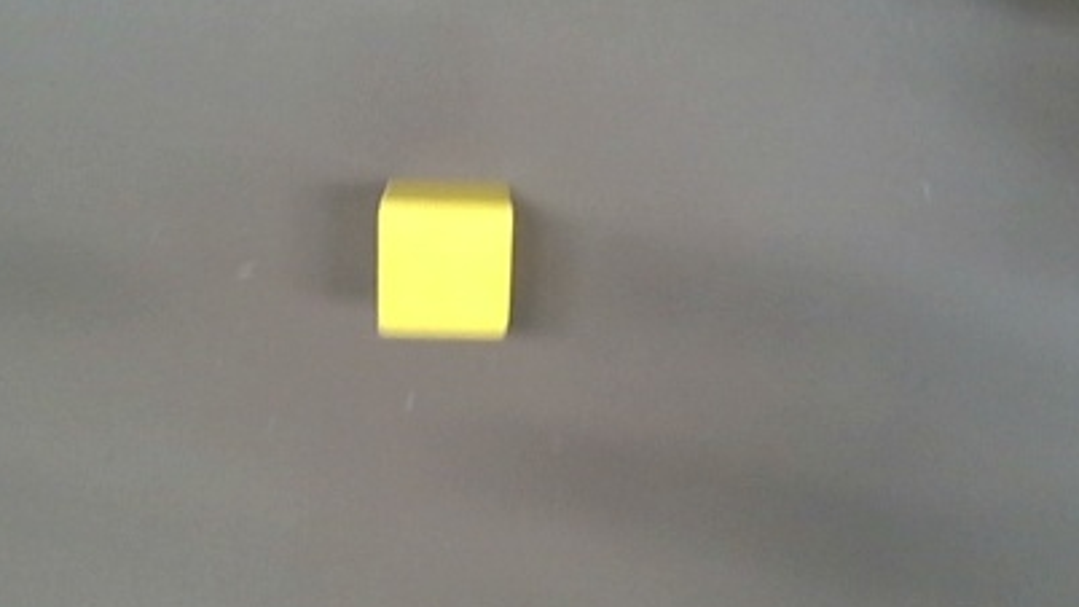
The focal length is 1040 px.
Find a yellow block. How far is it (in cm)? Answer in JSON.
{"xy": [444, 235], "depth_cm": 38.1}
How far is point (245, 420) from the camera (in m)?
0.456
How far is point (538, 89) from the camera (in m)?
0.415
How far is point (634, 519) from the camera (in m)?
0.467
